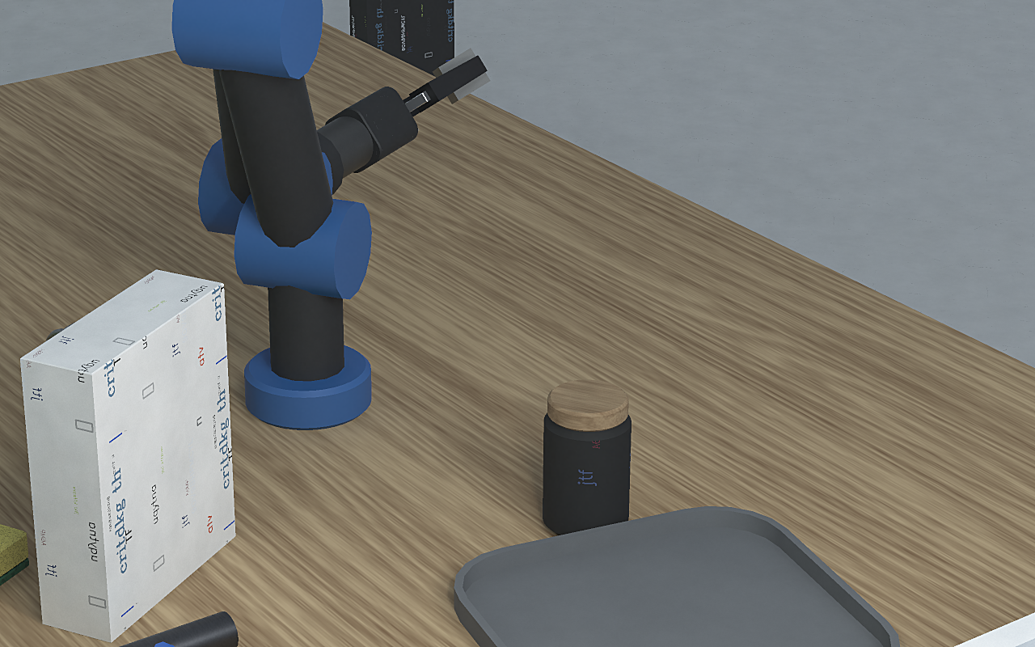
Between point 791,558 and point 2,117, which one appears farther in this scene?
point 2,117

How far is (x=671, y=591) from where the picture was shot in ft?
5.77

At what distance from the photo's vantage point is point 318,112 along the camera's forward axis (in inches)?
105.02

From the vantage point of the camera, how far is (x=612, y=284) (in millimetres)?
2256

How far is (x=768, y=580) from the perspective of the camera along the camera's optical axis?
1.77 metres

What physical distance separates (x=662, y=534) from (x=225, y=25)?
488 mm

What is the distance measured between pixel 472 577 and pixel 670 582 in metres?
0.14

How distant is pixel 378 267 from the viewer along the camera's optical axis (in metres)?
2.29

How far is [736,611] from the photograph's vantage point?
5.692 feet

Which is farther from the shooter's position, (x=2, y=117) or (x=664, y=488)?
(x=2, y=117)

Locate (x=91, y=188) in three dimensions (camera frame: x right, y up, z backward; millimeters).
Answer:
(-421, 134, -2462)

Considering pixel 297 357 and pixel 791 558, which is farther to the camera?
pixel 297 357

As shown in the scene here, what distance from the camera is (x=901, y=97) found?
183.49 inches

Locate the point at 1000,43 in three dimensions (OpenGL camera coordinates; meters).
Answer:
(0.963, 0.558, -4.959)

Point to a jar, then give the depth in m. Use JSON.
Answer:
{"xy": [586, 457], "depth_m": 1.791}

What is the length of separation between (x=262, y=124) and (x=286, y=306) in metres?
0.18

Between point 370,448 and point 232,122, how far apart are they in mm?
282

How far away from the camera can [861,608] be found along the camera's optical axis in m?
1.72
